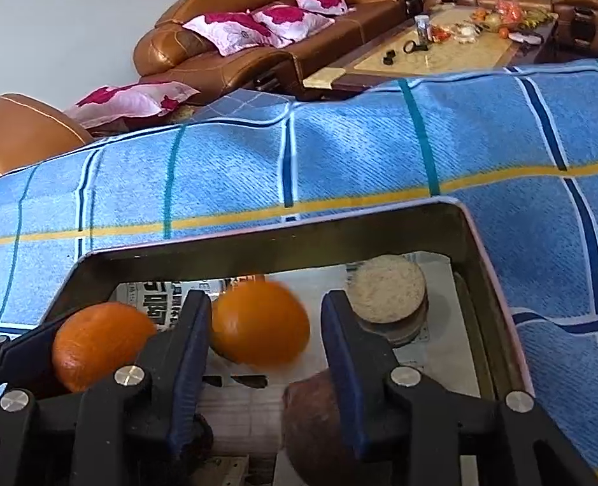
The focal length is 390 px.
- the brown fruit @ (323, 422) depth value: 0.10 m.
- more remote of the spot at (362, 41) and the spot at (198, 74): The spot at (362, 41).
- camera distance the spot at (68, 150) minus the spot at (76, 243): 0.64 m.
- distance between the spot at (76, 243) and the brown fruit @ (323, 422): 0.23 m.
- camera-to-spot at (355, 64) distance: 1.37 m.
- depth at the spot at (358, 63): 1.37 m.
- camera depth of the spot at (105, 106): 1.22 m.
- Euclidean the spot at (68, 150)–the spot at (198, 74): 1.06 m.
